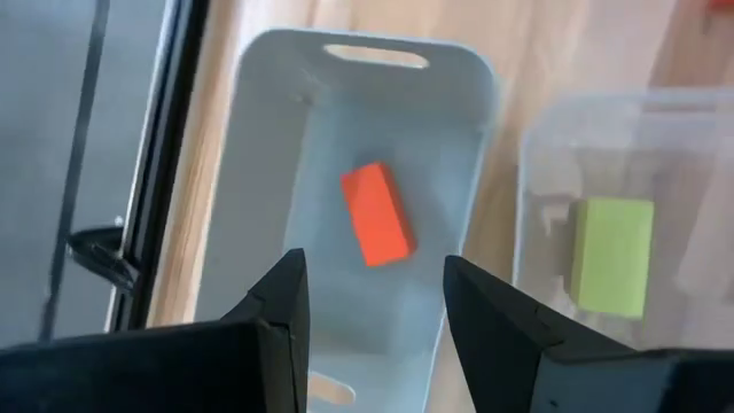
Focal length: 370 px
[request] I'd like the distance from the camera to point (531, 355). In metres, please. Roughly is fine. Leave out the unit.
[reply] 0.06
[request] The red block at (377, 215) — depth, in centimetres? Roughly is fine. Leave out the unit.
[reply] 23
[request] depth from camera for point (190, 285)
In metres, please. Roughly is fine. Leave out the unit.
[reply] 0.31
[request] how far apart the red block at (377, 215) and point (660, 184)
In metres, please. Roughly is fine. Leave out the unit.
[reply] 0.16
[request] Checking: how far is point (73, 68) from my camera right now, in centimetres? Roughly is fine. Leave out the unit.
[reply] 153
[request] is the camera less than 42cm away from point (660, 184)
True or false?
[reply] True
